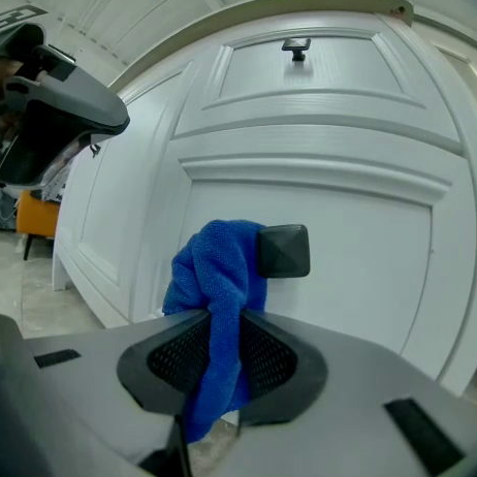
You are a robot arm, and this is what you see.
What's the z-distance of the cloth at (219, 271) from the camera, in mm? 98 millimeters
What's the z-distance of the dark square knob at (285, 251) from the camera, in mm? 83 millimeters
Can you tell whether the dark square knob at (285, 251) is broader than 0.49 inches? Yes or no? yes
